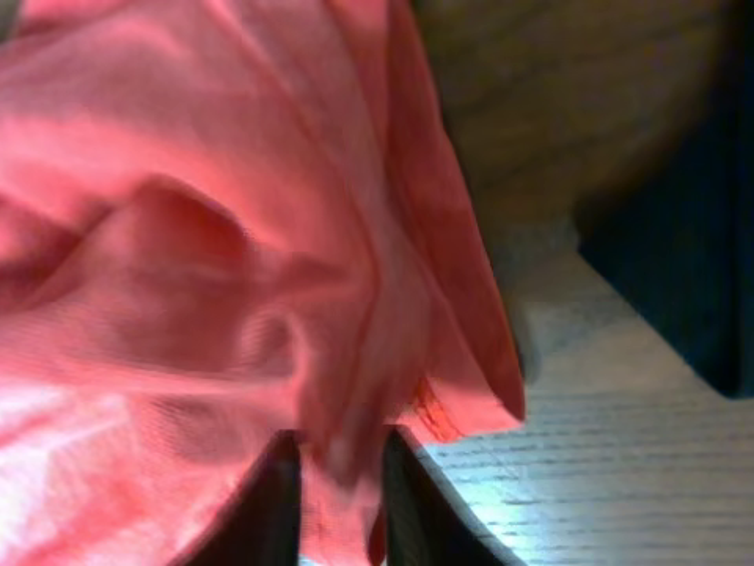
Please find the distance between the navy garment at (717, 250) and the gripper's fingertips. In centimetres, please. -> 8.3 cm
